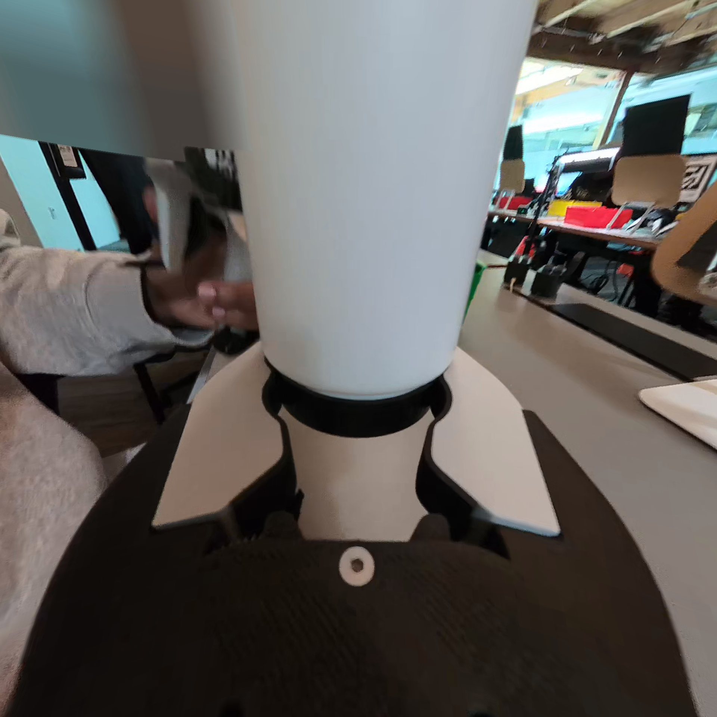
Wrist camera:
Question: Tell me how far it is between the black strip near column 620, row 334 and the spot at pixel column 471, row 403. Measure in centimetres.
Answer: Approx. 57.2 centimetres

Question: Distance of the black strip near column 620, row 334 from the lens, in centimetres?
Answer: Approx. 49.8 centimetres

Question: which one is more distant the spot at pixel column 512, row 137 or the bottle near column 365, row 213
Answer: The spot at pixel column 512, row 137

Question: how far away is the spot at pixel column 453, row 186 from the camera in this shot
Measure in centimetres.
Answer: Approx. 6.5 centimetres

Question: What's the camera's distance to the spot at pixel column 471, row 403, in centimetres?
Answer: Approx. 9.3 centimetres

Question: Determine whether the spot at pixel column 639, row 368 is positioned at a distance of less than 100 centimetres from the camera.
Answer: Yes

Question: Does the camera see the spot at pixel column 644, row 265 from a shorter distance than the spot at pixel column 278, row 273?
Answer: No

